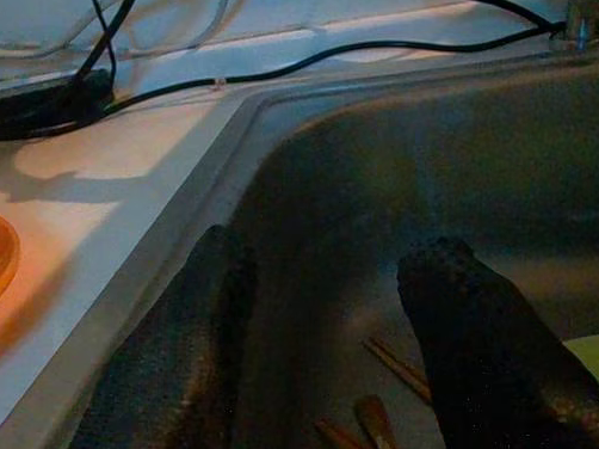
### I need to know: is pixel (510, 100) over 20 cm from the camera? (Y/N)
Y

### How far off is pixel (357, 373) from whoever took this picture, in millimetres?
around 296 mm

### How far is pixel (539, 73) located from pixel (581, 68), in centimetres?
around 2.4 cm

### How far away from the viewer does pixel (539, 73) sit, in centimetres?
around 28.9 cm

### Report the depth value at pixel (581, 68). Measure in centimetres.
around 28.5 cm

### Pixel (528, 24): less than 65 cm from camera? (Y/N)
Y

